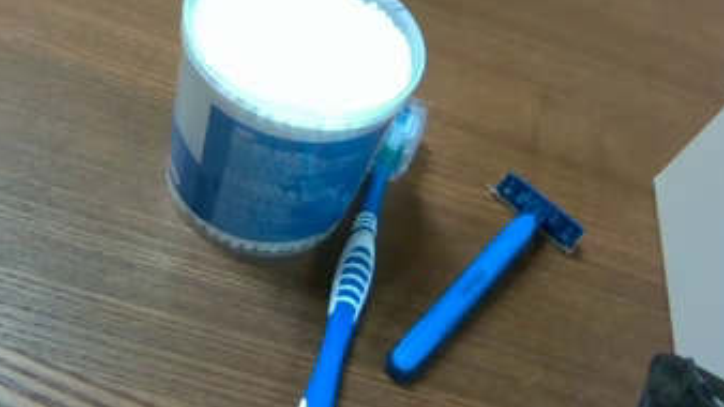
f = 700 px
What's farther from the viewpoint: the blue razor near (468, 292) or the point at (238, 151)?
the blue razor near (468, 292)
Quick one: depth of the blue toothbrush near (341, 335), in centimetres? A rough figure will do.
25 centimetres
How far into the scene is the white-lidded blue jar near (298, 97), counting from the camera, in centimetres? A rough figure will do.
21 centimetres
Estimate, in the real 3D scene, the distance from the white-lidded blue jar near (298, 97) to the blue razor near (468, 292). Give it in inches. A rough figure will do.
4 inches
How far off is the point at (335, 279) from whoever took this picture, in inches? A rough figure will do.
10 inches
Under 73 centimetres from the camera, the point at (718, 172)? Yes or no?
yes
